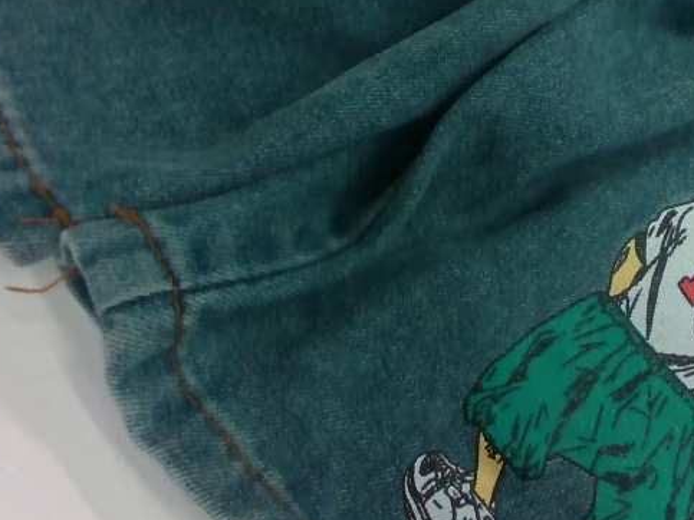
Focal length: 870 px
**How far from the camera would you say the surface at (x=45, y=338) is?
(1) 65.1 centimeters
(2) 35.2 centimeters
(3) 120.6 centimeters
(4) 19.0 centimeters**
(4) 19.0 centimeters

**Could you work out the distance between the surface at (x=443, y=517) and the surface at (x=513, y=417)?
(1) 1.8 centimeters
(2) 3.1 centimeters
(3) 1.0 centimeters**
(2) 3.1 centimeters

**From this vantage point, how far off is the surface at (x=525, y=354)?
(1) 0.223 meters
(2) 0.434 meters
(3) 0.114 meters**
(1) 0.223 meters

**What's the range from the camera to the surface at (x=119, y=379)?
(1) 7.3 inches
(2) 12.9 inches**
(1) 7.3 inches

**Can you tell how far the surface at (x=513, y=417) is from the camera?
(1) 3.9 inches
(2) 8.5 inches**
(2) 8.5 inches

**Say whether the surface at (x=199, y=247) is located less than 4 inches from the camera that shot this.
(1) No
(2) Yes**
(1) No

